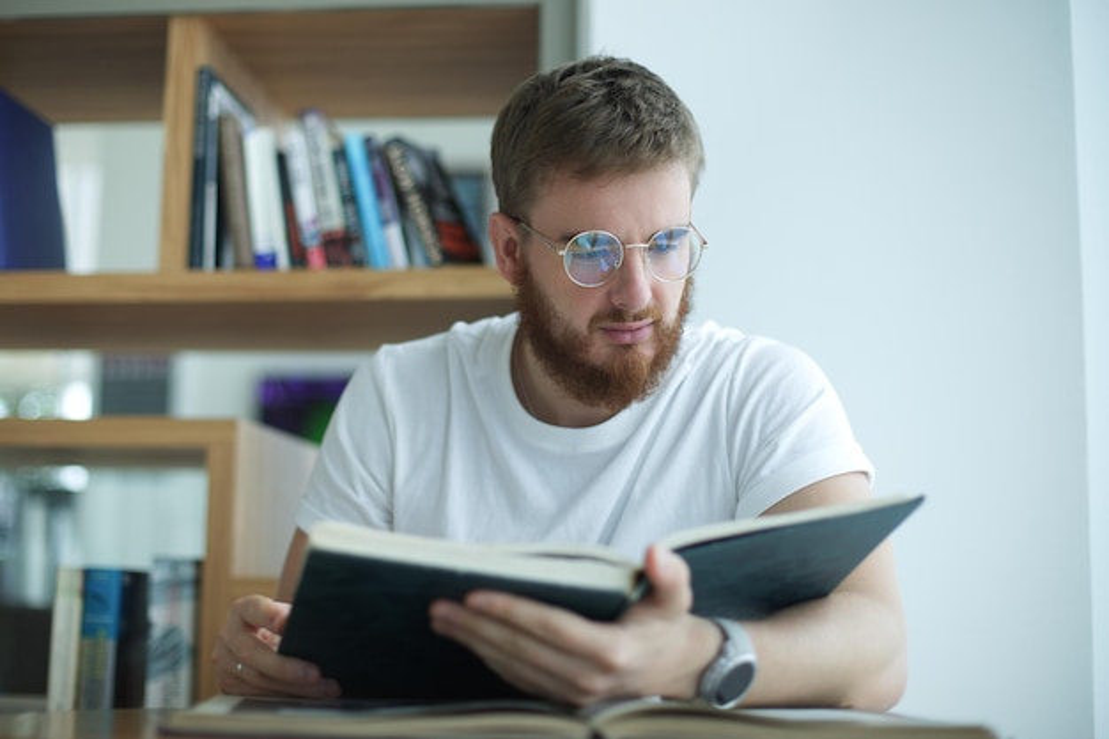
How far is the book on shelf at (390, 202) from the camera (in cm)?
183.2
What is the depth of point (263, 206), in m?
1.861
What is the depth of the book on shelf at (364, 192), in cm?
183.4
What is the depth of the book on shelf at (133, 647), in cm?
176.9
